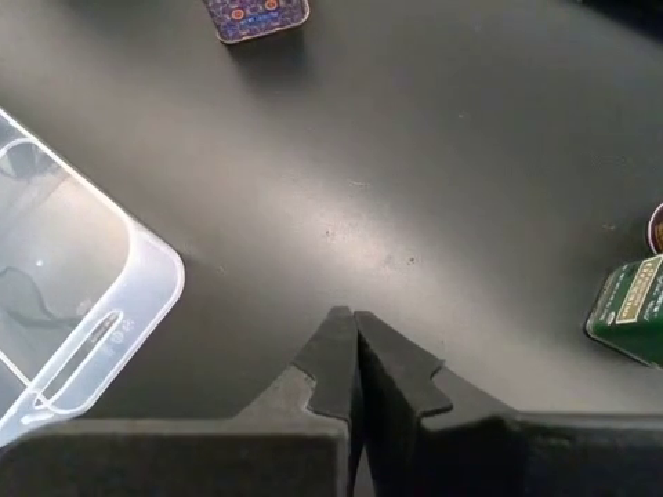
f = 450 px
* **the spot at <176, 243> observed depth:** 28.8 cm
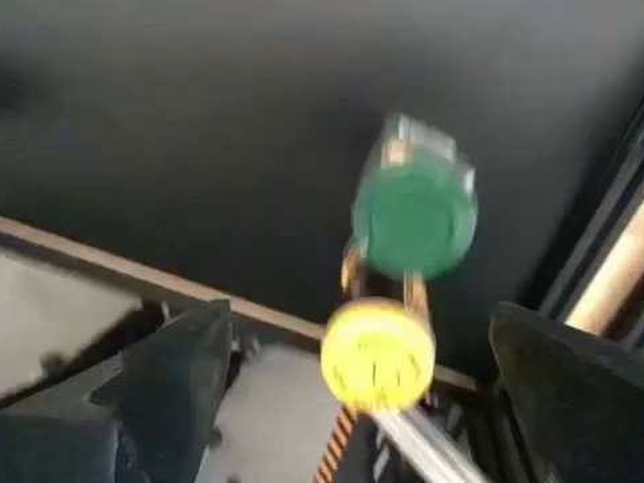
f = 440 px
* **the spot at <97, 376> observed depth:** 6.7 cm
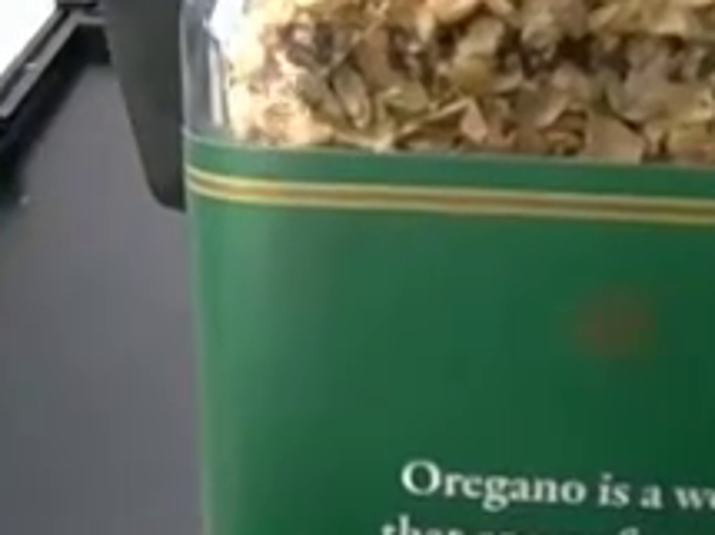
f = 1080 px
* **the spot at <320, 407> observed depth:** 6.1 cm
